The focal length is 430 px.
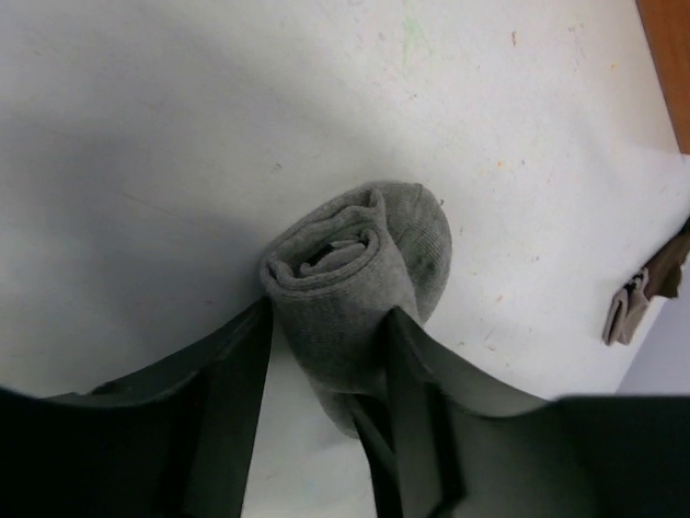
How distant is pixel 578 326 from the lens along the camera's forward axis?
0.39 meters

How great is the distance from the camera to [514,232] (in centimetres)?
24.7

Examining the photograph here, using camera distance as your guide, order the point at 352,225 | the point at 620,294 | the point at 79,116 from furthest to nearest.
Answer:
the point at 620,294, the point at 352,225, the point at 79,116

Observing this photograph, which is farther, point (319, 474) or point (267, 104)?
point (319, 474)

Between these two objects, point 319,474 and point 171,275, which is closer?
point 171,275

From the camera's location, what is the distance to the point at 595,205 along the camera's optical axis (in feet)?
1.01

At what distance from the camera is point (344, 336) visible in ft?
0.44

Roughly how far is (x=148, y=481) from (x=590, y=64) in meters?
0.27

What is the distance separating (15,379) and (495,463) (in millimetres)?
120

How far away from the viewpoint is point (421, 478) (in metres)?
0.07

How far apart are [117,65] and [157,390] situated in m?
0.07

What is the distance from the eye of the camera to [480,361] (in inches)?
11.16

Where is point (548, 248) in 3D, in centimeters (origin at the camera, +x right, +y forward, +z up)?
(13.5, 28.4, 0.7)

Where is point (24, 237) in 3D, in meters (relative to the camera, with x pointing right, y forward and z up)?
(-0.075, 0.099, 0.005)

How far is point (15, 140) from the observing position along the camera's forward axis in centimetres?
9.1

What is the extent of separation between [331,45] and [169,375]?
104mm

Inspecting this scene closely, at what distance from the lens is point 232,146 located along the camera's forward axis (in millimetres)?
123
